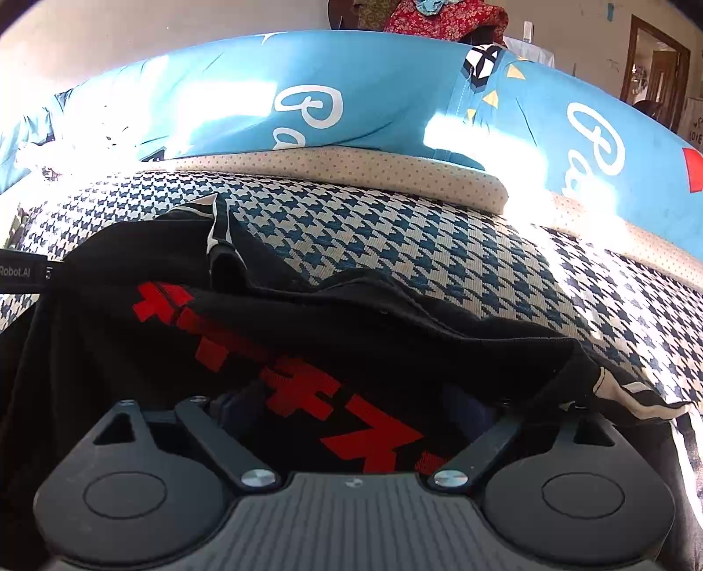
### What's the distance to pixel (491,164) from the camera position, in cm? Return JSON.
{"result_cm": 28.5}

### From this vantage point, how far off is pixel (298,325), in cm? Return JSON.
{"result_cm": 12.7}

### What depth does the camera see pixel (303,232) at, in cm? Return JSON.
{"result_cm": 24.6}

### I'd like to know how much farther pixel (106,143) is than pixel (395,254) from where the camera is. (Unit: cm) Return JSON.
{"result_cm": 13.3}

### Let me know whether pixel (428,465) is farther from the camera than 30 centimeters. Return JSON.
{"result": false}

